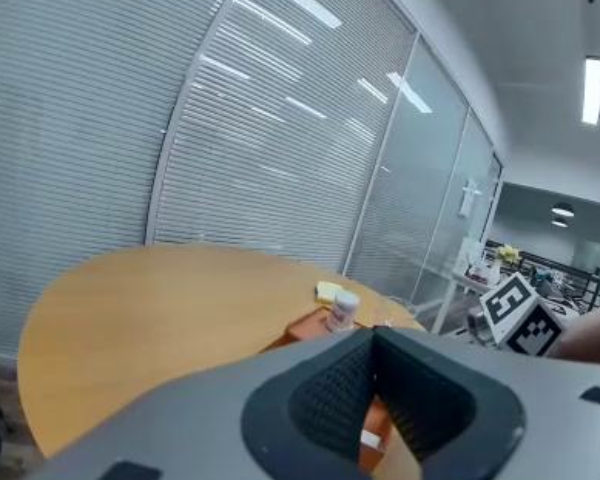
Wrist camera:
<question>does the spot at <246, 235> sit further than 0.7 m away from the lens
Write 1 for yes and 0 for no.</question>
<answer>1</answer>
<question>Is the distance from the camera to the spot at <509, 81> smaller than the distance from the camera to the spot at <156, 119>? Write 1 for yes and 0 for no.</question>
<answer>0</answer>
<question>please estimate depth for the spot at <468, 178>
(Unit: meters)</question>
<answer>2.06 m</answer>
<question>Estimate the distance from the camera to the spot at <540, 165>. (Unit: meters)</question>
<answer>2.28 m</answer>
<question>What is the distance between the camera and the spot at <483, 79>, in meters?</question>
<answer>1.66 m</answer>
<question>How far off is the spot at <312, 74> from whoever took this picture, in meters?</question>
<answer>0.97 m</answer>
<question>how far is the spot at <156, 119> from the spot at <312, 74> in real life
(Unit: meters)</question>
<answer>0.71 m</answer>
